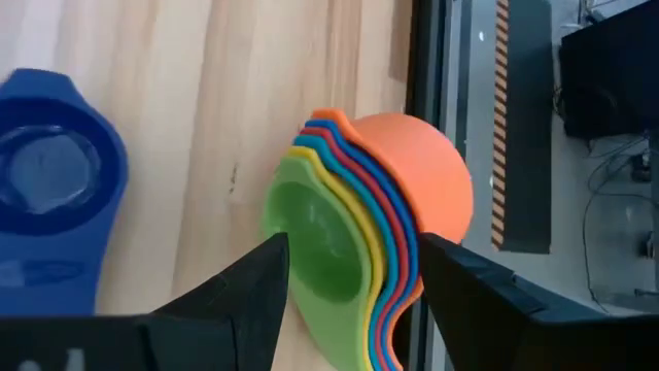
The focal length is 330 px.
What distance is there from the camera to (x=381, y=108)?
22.4 cm

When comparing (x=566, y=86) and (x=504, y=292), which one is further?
(x=566, y=86)

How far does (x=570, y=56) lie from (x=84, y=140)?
2533 mm

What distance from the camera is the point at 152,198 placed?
154 millimetres

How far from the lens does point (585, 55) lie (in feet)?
6.27

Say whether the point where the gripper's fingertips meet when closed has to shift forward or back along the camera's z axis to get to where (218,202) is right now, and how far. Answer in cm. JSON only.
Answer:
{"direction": "forward", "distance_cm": 6.0}

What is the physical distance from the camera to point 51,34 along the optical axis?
0.14 m

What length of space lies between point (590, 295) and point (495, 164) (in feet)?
3.77

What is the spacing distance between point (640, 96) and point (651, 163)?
25.45 inches

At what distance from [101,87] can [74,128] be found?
1.09 inches

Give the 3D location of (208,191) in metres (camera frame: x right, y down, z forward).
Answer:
(-0.059, 0.002, 0.167)

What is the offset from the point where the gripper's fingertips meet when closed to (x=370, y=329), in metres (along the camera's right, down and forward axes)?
(0.007, 0.041, 0.030)

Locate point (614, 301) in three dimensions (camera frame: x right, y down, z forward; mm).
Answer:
(1817, 721, 2092)

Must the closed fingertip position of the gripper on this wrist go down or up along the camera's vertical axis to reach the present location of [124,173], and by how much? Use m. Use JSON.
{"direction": "up", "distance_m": 0.024}

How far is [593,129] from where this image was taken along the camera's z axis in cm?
187.7

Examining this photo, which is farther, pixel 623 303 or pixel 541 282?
pixel 623 303

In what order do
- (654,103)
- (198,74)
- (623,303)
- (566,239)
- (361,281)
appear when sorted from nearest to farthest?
(361,281), (198,74), (654,103), (566,239), (623,303)

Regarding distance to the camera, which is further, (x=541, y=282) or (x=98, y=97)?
(x=541, y=282)

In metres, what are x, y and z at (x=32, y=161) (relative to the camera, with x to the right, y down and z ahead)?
(-0.113, -0.010, 0.126)

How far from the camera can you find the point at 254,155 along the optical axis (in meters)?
0.18

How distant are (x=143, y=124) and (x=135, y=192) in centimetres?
3.2

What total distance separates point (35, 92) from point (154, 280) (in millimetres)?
88

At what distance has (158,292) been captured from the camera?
153 millimetres

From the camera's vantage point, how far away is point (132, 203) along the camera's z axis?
0.492 feet

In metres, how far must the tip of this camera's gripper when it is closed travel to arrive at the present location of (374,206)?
0.02

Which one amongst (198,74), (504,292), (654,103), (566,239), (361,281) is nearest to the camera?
(504,292)

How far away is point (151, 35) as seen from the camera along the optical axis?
158 millimetres
